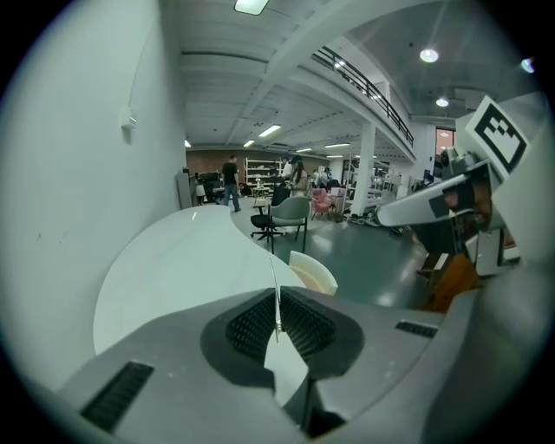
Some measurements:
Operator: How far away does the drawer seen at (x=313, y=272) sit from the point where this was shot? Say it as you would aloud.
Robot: Fifty-two centimetres
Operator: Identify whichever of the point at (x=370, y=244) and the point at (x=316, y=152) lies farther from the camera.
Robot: The point at (x=316, y=152)
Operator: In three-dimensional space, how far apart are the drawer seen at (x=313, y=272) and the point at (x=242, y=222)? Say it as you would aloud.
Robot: Two hundred ninety-two centimetres
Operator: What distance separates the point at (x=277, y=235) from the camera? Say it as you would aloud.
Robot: Two hundred twenty-eight centimetres
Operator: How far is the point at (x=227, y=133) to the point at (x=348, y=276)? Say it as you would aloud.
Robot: Five hundred fifty-seven centimetres
